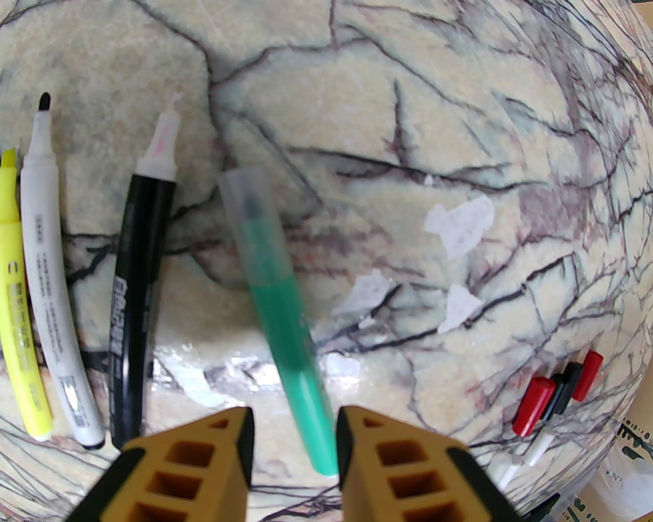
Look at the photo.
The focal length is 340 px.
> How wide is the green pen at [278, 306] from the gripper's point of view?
0.6 inches
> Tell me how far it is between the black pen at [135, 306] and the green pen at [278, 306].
1.7 inches
